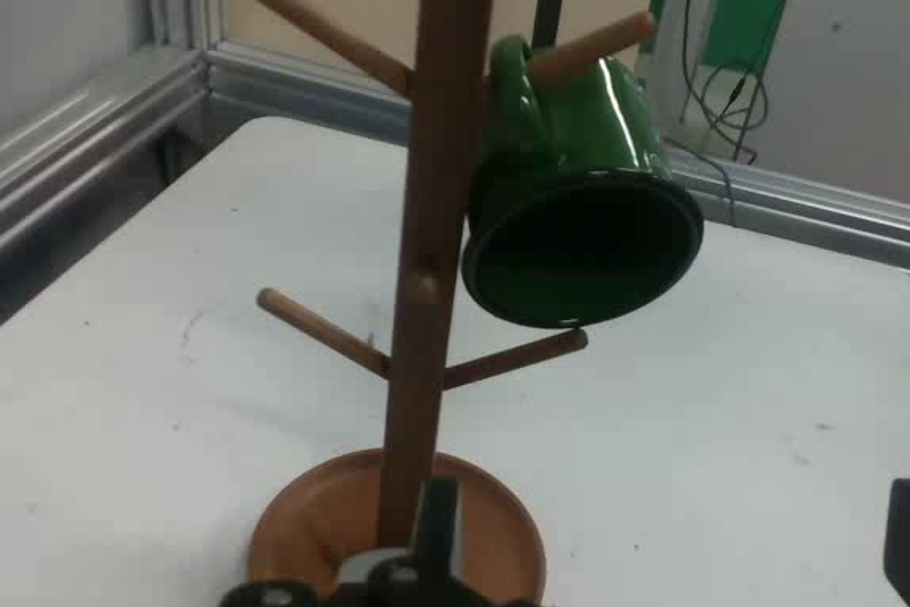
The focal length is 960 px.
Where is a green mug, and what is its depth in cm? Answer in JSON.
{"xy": [582, 225], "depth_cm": 41.5}
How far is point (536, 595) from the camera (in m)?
0.499
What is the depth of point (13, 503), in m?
0.513
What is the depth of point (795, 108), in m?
1.184
